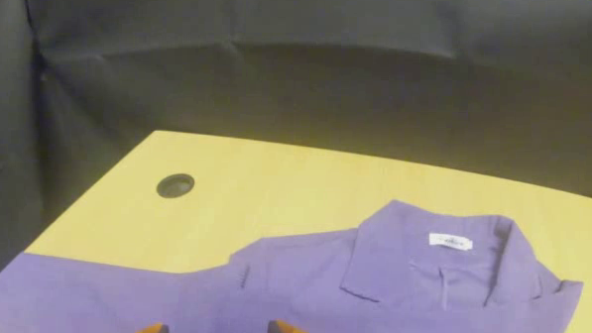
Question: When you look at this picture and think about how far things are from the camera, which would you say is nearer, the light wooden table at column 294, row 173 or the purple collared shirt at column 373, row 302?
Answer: purple collared shirt

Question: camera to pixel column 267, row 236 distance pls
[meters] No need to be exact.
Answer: 0.34

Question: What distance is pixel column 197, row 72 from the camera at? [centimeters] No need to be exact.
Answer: 48

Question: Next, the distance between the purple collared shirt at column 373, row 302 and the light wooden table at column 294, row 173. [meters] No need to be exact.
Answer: 0.23

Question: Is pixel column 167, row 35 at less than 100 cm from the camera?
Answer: yes

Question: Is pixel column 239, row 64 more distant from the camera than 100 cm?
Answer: no

